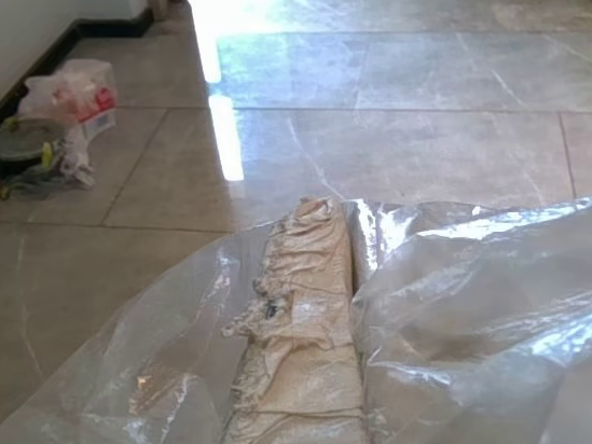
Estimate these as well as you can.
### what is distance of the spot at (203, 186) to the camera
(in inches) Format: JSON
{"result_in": 51.5}

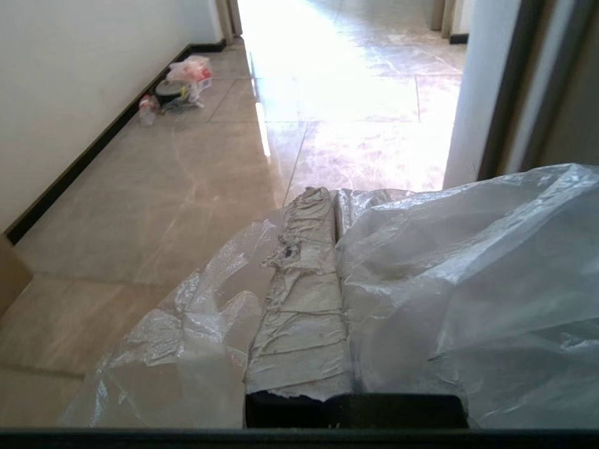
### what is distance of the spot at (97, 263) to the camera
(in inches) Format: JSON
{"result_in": 42.1}

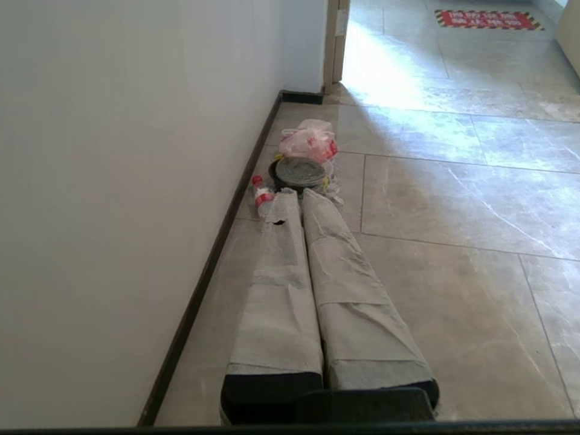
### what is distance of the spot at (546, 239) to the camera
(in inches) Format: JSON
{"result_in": 43.0}

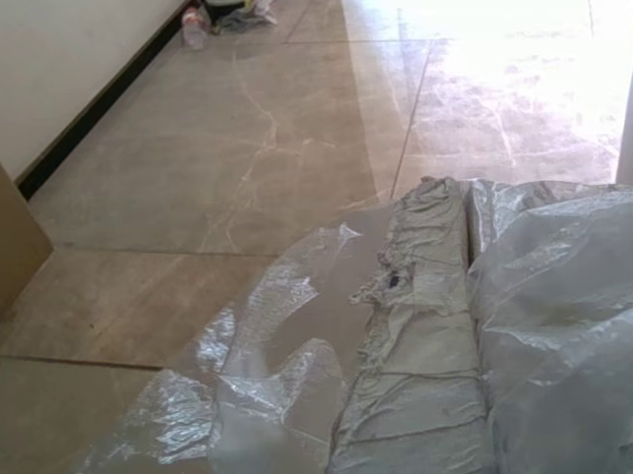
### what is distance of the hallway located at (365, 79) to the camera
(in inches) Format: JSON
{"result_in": 60.7}

